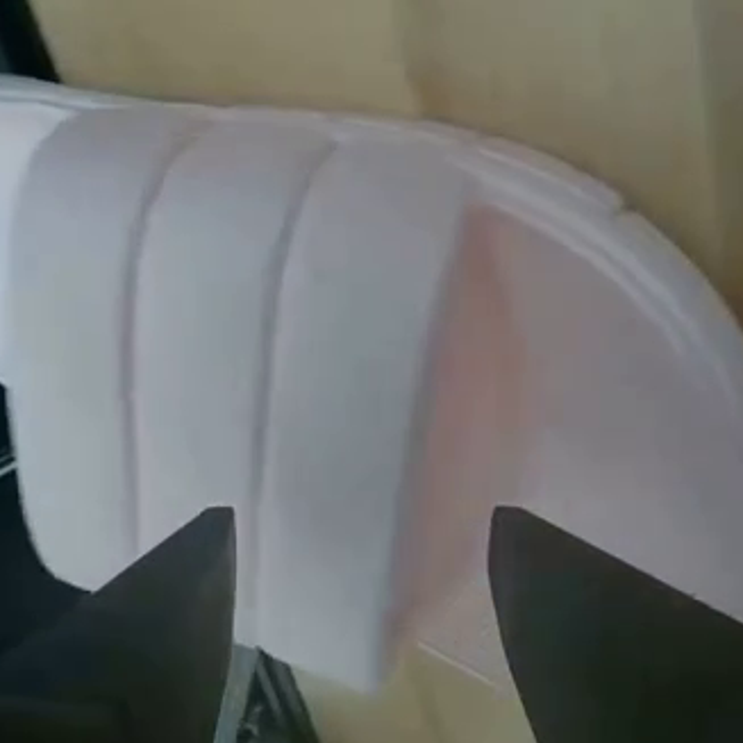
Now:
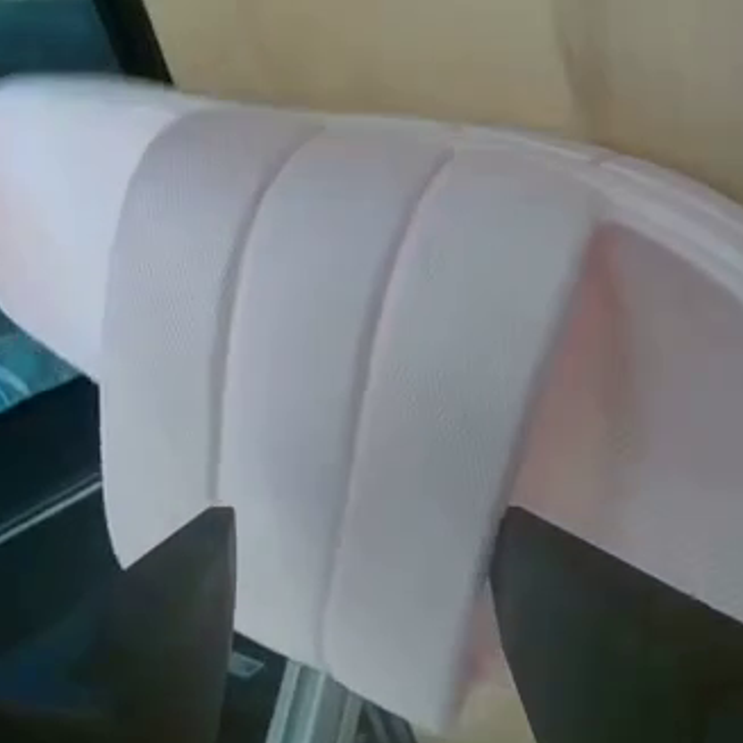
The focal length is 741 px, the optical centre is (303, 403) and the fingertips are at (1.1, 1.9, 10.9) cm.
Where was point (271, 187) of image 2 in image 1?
[162, 189]
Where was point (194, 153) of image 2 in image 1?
[82, 157]
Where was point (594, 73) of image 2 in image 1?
[426, 64]
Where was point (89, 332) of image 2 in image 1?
out of view
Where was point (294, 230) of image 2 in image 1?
[187, 232]
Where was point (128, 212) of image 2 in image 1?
[21, 220]
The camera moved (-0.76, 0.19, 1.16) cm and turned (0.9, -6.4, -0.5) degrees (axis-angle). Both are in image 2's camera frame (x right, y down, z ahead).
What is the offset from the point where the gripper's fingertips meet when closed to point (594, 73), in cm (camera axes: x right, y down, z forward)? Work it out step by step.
In image 1: (426, 64)
Lens distortion: small
With the camera's turn undone = (426, 64) rotated by (-0.9, 6.4, 0.5) degrees = (515, 71)
Disparity in x = 515 - 594 = -79 px
Pixels from centre = 515 - 303 = 212 px
Depth = (focal length · move right - pixels from centre · move ahead) / disparity = (741 · (-0.76) - 212 · 1.16) / (-79) = (-563.16 - 245.92) / (-79) = -809.08 / (-79) = 10.2 cm
Right of the camera = (x - centre x) · depth / focal length = (594 - 303) · 10.2 / 741 = 4.0 cm
Down from the camera = (y - centre y) · depth / focal length = (73 - 403) · 10.2 / 741 = -4.5 cm
From the fingertips = (right, down, depth) - fingertips = (4.0, -4.5, 10.2) - (1.1, 1.9, 10.9) = (2.9, -6.4, -0.7) cm
Is that point where the fingertips would close? no
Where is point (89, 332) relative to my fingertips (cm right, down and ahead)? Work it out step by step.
In image 1: out of view, so can't triangulate
Depth ≈ 15.8 cm
Right of the camera = (x - centre x) · depth / focal length = (89 - 303) · 15.8 / 741 = -4.6 cm
Down from the camera = (y - centre y) · depth / focal length = (332 - 403) · 15.8 / 741 = -1.5 cm
From the fingertips = (right, down, depth) - fingertips = (-4.6, -1.5, 15.8) - (1.1, 1.9, 10.9) = (-5.7, -3.4, 4.9) cm
Is that point where the fingertips would close? no
